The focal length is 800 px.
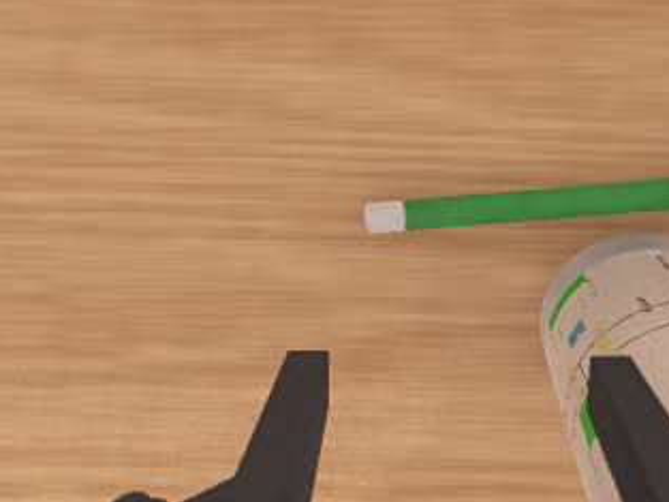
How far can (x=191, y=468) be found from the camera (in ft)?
0.98

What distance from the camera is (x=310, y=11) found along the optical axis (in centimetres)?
23.6

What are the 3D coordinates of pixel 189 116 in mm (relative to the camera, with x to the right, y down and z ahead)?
(-45, -42, 252)

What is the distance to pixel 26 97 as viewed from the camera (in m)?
0.26

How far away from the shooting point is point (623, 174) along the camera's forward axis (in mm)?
243

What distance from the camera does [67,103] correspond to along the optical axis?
255mm

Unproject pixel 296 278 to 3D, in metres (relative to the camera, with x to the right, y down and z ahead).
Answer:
(-0.012, 0.008, 0.268)

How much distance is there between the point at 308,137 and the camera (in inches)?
9.85

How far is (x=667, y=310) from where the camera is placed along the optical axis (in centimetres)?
19.9

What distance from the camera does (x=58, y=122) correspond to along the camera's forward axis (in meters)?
0.26
